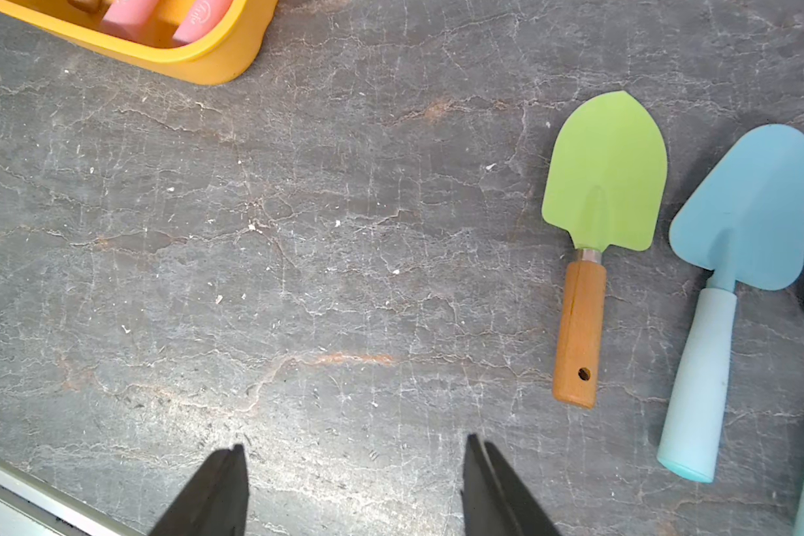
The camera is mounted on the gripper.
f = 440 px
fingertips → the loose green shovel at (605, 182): 27.0 centimeters
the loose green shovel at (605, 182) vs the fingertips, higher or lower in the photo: higher
